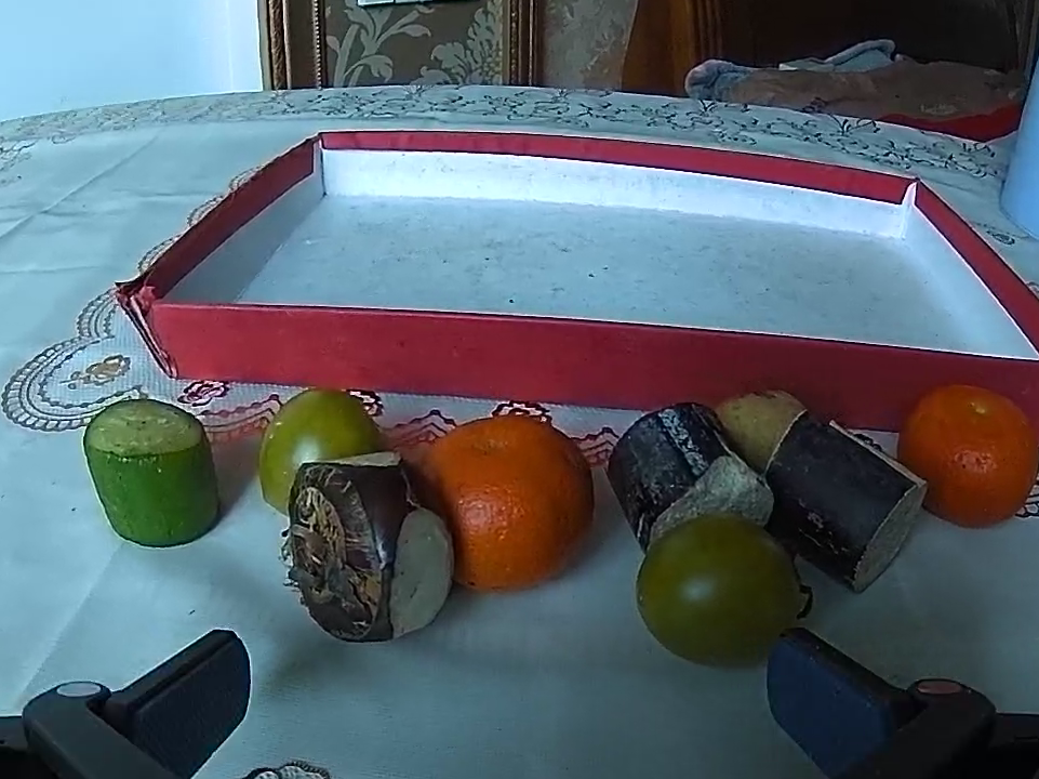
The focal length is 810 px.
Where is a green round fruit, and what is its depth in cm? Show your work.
Location: (720, 594)
Edges: (668, 649), (765, 530)
Span in pixels = sqrt((765 - 668)**2 + (649 - 530)**2) = 154 px
Physical span ~ 3.2 cm
Distance from the camera = focal length * physical span / span in pixels = 810 * 3.2 / 154 = 16.8 cm
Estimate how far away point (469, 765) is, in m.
0.15
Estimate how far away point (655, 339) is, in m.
0.23
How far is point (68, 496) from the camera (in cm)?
21.1
